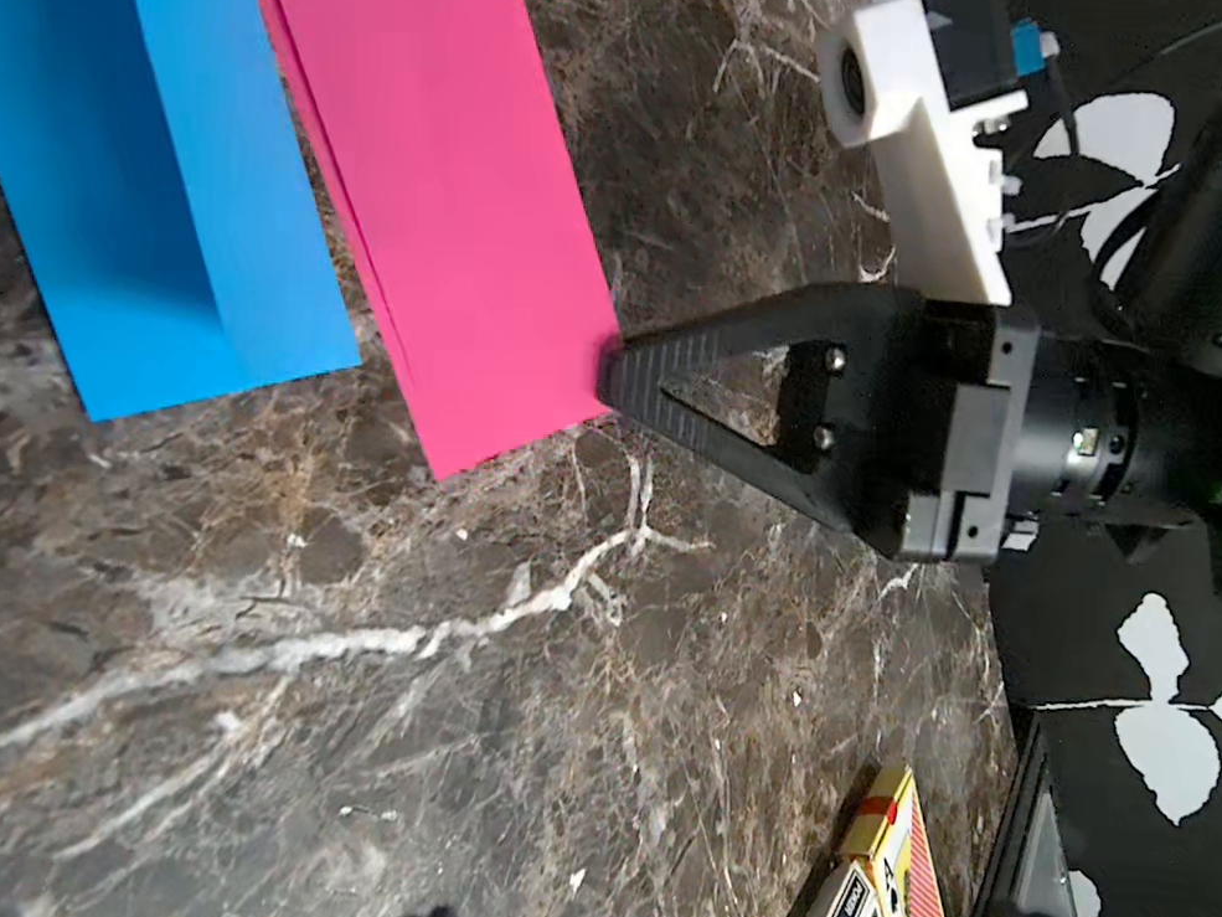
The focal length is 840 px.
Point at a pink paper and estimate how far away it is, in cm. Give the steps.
Pixel: (392, 15)
Endpoints: (341, 220), (566, 149)
Span in pixels = sqrt((566 - 341)**2 + (220 - 149)**2) = 236 px
Actual span ~ 5.7 cm
Depth = focal length * actual span / span in pixels = 840 * 5.7 / 236 = 20.3 cm
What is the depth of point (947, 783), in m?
0.527
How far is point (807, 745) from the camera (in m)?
0.378
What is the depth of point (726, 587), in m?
0.333
